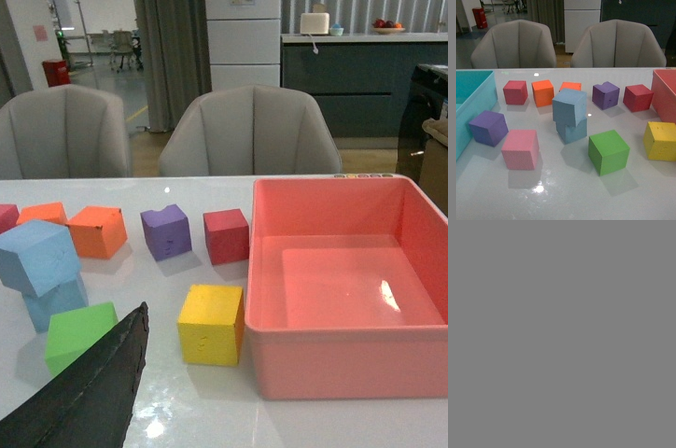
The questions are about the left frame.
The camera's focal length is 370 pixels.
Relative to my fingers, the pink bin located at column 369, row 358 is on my right.
